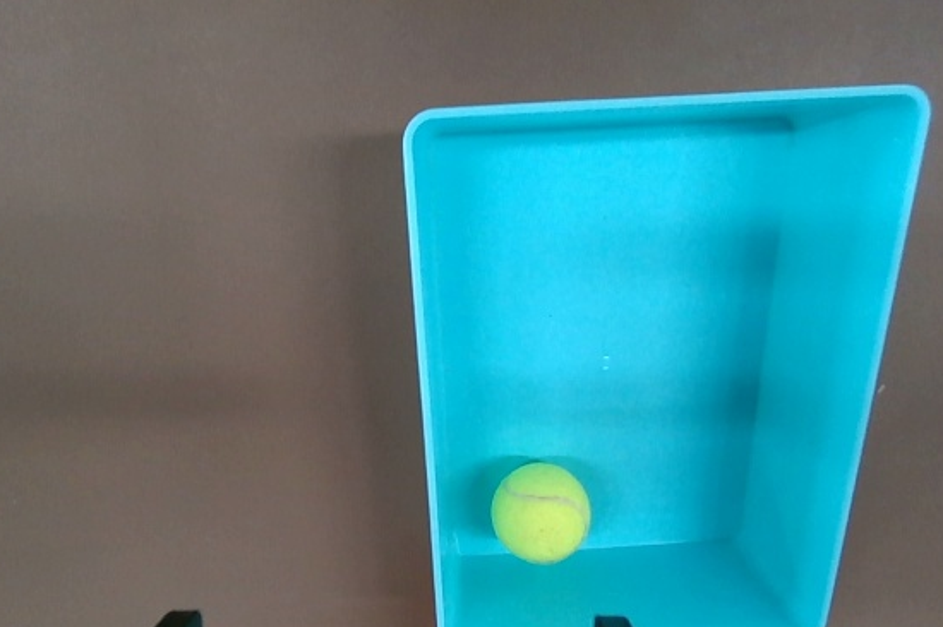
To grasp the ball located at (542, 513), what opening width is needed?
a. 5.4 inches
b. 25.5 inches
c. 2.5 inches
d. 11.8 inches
c.
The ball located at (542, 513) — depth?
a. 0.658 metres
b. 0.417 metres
b.
